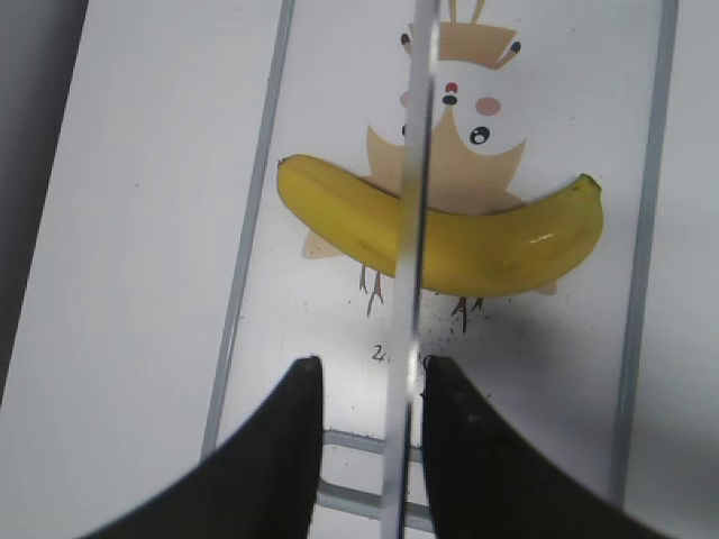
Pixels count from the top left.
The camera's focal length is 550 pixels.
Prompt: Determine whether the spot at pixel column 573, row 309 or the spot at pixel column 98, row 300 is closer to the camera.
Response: spot at pixel column 573, row 309

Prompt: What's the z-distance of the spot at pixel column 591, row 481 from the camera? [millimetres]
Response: 278

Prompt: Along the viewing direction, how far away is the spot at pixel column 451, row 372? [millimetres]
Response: 111

